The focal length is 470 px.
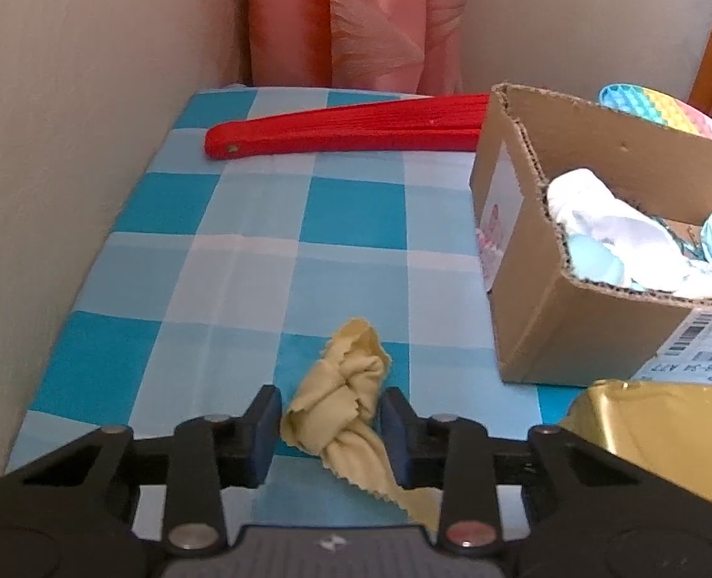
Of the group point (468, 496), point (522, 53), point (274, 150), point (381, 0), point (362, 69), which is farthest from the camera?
point (522, 53)

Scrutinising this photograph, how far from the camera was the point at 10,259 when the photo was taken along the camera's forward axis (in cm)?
15.8

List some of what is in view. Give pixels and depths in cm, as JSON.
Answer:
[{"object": "blue checked tablecloth", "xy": [237, 266], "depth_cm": 22.9}, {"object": "gold tissue pack", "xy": [686, 461], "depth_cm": 10.5}, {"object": "crumpled yellow cloth", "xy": [344, 397], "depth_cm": 14.7}, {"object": "open cardboard box", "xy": [579, 329], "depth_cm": 15.3}, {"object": "red folded fan", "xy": [351, 139], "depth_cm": 29.5}]

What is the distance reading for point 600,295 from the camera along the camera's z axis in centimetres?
13.8

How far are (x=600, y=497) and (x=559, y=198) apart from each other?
183mm

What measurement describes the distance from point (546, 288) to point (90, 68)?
0.236 m

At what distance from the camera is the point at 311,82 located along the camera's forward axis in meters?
0.483

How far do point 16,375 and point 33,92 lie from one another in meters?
0.124

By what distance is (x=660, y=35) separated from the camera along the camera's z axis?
32.87 inches

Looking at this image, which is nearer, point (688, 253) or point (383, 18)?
point (688, 253)

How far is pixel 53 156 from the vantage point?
0.180m

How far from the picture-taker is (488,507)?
6.7 cm

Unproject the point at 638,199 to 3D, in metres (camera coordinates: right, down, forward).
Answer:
(0.181, -0.056, 0.258)

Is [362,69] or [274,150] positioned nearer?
[274,150]

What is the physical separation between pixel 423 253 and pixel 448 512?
0.184 metres

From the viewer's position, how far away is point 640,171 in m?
0.244

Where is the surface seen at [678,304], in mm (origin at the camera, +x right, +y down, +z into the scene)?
(115, 6, 139)

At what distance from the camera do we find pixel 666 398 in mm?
119
